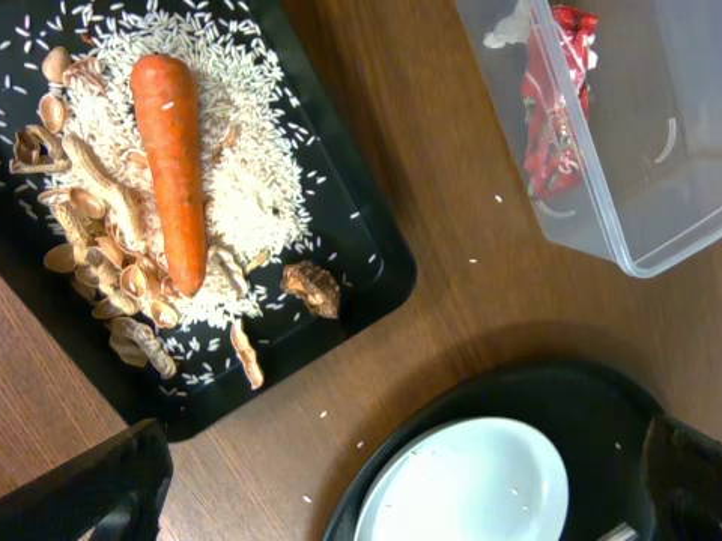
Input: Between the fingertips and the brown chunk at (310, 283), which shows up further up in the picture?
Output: the brown chunk at (310, 283)
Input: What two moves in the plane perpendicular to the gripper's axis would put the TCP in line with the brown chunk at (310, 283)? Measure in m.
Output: 0.062 meters left, then 0.070 meters down
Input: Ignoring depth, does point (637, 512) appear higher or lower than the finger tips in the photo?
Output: lower
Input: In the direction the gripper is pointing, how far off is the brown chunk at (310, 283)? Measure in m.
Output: about 0.201 meters
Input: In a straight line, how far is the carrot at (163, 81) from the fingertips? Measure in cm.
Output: about 23.8 centimeters
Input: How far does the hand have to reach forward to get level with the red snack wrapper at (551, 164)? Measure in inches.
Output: about 9.5 inches
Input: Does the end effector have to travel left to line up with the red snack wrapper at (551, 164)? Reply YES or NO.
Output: NO
